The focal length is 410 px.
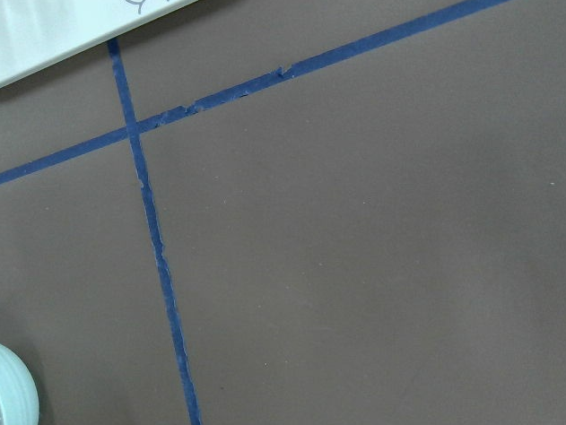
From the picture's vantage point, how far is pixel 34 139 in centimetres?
36.4

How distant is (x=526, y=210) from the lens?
258 mm

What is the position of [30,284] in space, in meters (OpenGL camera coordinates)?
(-0.222, -0.063, -0.365)

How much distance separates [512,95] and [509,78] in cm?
1.1

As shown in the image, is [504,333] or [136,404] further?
[136,404]

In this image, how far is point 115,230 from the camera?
34.1cm

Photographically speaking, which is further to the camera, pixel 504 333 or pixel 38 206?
pixel 38 206

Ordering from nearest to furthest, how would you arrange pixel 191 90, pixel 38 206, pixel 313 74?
pixel 313 74 < pixel 191 90 < pixel 38 206

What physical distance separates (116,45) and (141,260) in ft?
0.585

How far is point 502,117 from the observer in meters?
0.262

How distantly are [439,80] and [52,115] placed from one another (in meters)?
0.315

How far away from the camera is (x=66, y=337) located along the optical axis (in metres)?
0.354

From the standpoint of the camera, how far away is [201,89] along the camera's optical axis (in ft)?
1.051

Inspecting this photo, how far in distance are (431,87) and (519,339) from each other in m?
0.171

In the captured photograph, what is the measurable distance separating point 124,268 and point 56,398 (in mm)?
133

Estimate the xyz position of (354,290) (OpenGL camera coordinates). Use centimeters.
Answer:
(5.0, -5.4, -28.7)

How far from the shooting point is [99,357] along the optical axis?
13.57 inches

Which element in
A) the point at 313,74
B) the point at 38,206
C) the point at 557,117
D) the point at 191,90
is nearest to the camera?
the point at 557,117

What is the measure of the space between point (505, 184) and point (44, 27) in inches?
15.31

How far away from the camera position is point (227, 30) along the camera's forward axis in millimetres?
315

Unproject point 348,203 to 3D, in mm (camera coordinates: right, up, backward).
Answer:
(46, 6, -289)

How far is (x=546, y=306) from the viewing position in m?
0.255

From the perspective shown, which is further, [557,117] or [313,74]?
[313,74]
